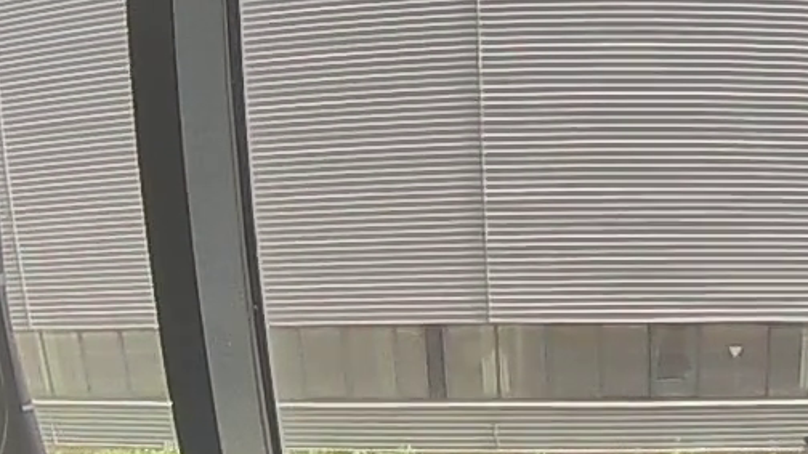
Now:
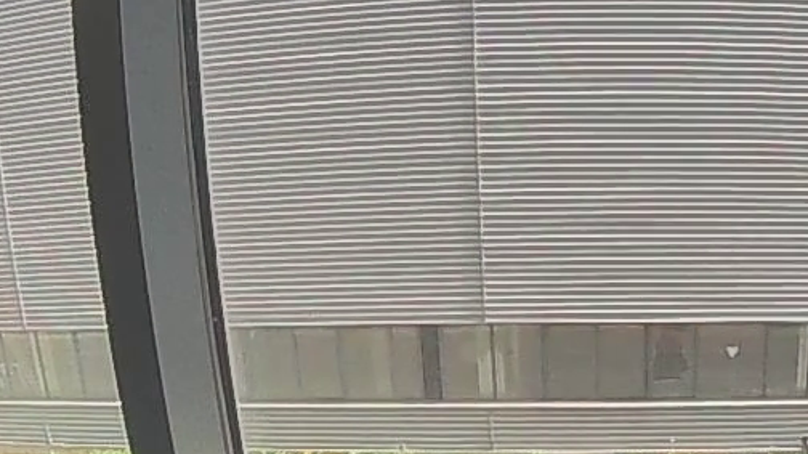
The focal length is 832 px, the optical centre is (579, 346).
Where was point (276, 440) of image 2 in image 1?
[310, 424]
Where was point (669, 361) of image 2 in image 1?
[687, 348]
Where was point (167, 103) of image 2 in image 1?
[212, 101]
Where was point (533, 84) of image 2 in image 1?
[560, 85]
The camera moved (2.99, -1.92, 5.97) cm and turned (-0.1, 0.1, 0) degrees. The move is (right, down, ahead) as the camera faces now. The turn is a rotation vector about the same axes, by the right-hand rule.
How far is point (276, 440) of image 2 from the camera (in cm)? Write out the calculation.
In image 1: (310, 424)
Lens distortion: too large to triangulate
Estimated depth ~ 112.2 cm
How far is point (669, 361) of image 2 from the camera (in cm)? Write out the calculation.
In image 1: (687, 348)
Lens distortion: small
Corrected for the turn = (687, 348) rotated by (0.1, -0.1, 0) degrees = (686, 347)
Parallax in x = 686 - 669 = 17 px
Pixels from centre = 686 - 579 = 107 px
Depth = (focal length * move right - pixels from centre * move ahead) / parallax = (832 * 2.99 - 107 * 5.97) / 17 = (2487.68 - 638.79) / 17 = 1848.89 / 17 = 108.8 cm
